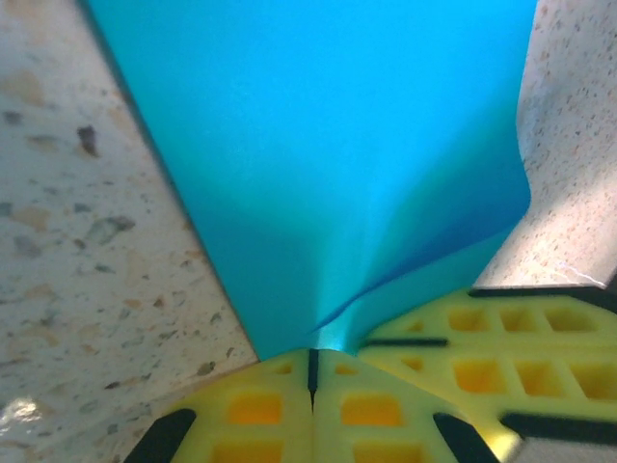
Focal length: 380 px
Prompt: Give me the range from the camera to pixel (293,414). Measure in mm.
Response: about 62 millimeters

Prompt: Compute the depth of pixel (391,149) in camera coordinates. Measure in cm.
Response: about 7.8 centimeters

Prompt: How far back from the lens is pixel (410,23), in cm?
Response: about 6.7 centimeters

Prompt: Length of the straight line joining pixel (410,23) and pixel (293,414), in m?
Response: about 0.071 meters

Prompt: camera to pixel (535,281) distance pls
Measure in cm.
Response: about 20.8 centimeters

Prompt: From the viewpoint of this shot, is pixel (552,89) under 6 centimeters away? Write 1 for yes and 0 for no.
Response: 0

